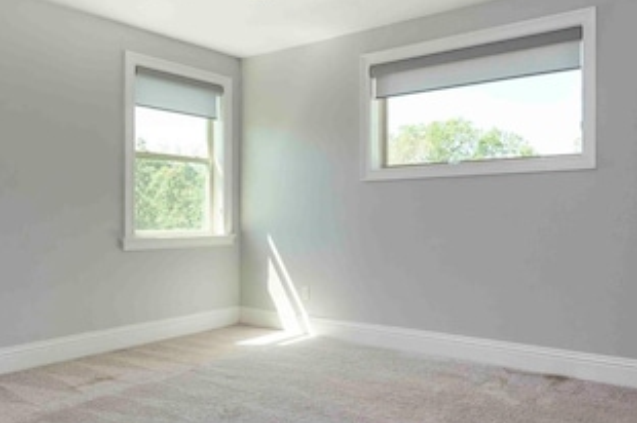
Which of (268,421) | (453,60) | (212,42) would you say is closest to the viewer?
(268,421)

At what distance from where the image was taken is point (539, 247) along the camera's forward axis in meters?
3.14

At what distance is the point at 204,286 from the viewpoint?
500 cm

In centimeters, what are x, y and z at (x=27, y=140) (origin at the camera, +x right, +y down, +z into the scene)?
(-196, -48, 408)

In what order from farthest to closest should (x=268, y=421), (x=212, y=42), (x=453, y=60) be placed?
(x=212, y=42), (x=453, y=60), (x=268, y=421)

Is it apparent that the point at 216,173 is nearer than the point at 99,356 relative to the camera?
No

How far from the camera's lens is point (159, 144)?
4.83 meters

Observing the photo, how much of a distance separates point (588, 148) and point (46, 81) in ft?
12.7

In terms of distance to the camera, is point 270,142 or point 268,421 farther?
point 270,142

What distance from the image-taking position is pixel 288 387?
317 centimetres

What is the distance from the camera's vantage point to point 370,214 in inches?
163

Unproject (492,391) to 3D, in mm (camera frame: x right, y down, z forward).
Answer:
(1058, 1093, 2817)

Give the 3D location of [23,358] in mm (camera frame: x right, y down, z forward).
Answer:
(-1953, 1034, 3941)

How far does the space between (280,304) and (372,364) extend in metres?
1.53

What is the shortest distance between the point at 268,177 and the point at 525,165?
2.58m

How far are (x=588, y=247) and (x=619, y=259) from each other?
0.67 ft

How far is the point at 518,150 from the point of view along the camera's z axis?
3359 millimetres

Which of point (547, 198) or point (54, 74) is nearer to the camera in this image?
point (547, 198)

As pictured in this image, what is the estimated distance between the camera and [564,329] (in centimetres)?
300

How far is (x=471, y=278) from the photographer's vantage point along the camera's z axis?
3493 mm

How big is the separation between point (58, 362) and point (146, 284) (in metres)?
0.85

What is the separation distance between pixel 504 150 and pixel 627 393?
180 cm

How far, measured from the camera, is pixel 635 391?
2611 mm
